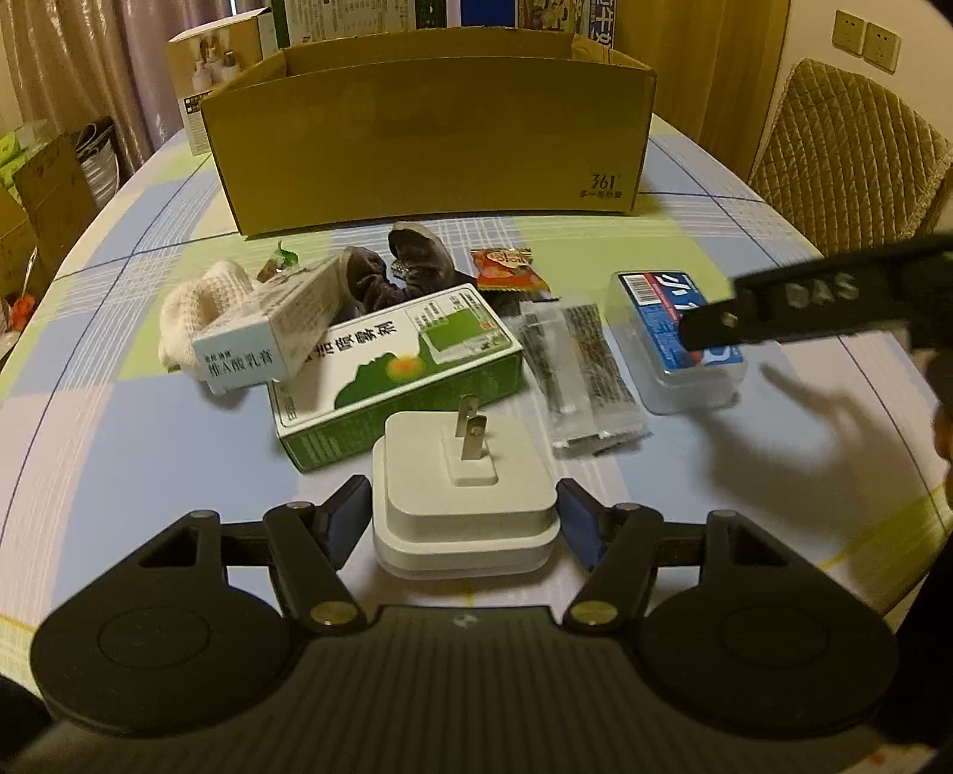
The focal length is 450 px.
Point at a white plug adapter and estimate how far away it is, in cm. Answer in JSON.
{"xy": [468, 503], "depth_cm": 12.8}
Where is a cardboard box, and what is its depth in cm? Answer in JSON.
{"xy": [461, 119], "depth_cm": 27.5}
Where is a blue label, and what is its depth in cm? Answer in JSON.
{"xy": [663, 296], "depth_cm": 22.6}
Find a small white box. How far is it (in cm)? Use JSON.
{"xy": [266, 337], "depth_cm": 15.3}
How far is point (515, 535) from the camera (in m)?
0.131
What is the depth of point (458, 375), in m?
0.195
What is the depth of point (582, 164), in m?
0.308
